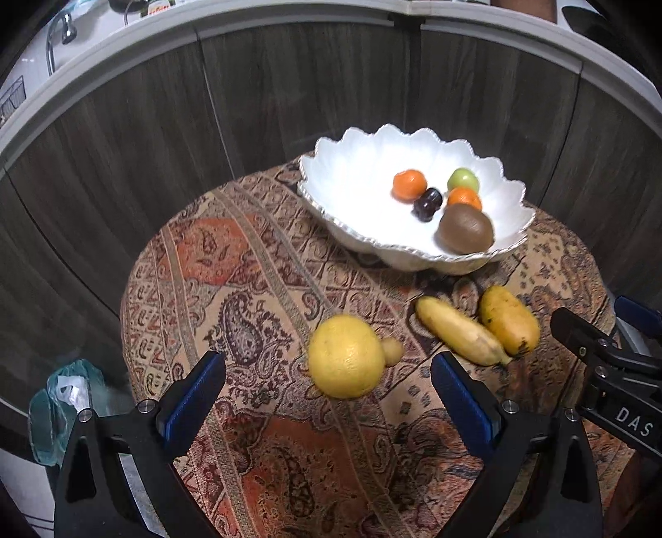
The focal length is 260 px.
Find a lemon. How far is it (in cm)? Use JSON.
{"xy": [346, 351], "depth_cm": 15.6}
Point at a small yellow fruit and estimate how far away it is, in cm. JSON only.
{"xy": [509, 320], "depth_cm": 17.6}
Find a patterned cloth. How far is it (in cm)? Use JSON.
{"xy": [242, 275], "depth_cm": 26.2}
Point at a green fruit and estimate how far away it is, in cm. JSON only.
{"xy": [463, 176], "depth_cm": 28.0}
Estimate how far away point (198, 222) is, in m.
0.326
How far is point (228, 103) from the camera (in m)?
0.324
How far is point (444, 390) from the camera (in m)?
0.094
